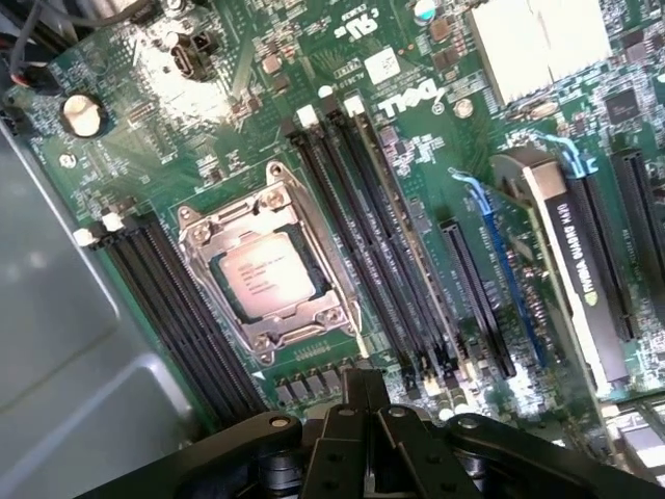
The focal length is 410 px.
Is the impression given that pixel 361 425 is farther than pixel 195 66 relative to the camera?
No

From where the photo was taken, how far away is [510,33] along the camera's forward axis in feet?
0.55

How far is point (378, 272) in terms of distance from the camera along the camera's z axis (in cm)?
21.1

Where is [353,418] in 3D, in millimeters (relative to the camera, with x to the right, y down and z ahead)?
(5, 41, 102)

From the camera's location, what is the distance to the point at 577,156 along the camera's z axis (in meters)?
0.17

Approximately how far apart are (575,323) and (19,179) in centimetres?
26.4

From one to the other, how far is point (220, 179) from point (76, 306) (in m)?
0.10

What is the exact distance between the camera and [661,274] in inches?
7.49

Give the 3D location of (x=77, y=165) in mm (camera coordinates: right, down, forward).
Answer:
(-139, -48, 221)

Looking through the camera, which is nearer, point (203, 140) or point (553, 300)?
point (553, 300)

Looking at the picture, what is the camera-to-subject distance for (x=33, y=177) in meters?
0.22

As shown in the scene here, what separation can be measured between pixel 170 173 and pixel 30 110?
82 mm

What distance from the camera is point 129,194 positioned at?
222 millimetres

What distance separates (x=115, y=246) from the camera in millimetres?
228

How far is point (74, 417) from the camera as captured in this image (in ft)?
0.63

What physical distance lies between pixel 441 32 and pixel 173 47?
12.0 centimetres

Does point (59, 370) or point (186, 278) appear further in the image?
point (186, 278)

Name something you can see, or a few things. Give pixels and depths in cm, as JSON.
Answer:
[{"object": "green motherboard", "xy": [208, 135], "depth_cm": 20.6}, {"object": "metal-framed socket", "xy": [265, 271], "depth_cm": 21.6}]
